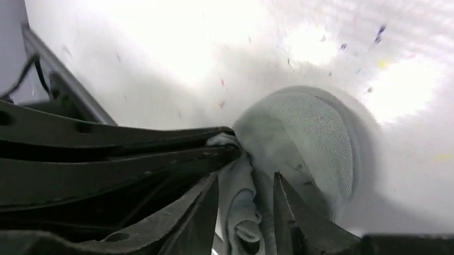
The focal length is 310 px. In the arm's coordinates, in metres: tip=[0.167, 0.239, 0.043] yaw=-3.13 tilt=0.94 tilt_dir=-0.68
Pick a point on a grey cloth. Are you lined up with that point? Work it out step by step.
Grey cloth: pixel (293, 134)
Where the gripper would land if lowered vertically: (278, 168)
Gap right in the picture ≈ 0.014 m
Gap up in the picture ≈ 0.023 m
Picture right, in the arm's axes = (cos(yaw), sin(yaw)) = (cos(-3.13), sin(-3.13)) = (-1.000, -0.012)
Picture up, in the arm's axes = (-sin(yaw), cos(yaw)) = (0.012, -1.000)
Move = gap right × picture right + gap up × picture up = 0.014 × (-1.000, -0.012) + 0.023 × (0.012, -1.000) = (-0.014, -0.023) m
New position = tip + move = (0.167, 0.239) + (-0.014, -0.023) = (0.153, 0.216) m
Length of the move = √((-0.014)² + (-0.023)²) = 0.027 m
Lined up (within 0.02 m)? 0.027 ≥ 0.02, so no
